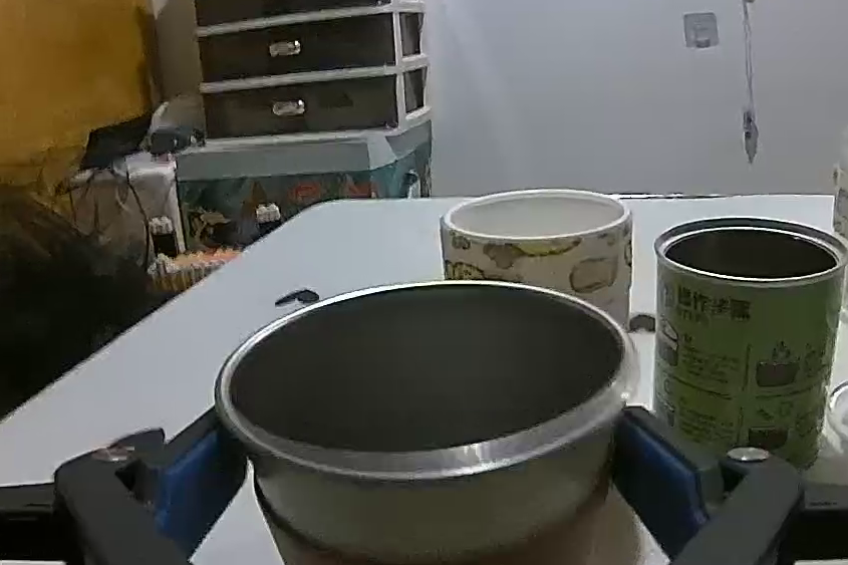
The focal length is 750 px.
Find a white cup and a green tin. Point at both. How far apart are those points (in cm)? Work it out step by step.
White cup: at (568, 242), depth ~ 22.7 cm
Green tin: at (746, 328), depth ~ 23.8 cm
Gap in the image plane ~ 7.1 cm
Depth gap = 23.8 - 22.7 = 1.1 cm
Total distance = sqrt(gap in the image plane**2 + depth gap**2) = sqrt(7.1**2 + 1.1**2) = 7.2 cm
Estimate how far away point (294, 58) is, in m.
1.101
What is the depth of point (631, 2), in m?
1.162
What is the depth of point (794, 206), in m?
0.584
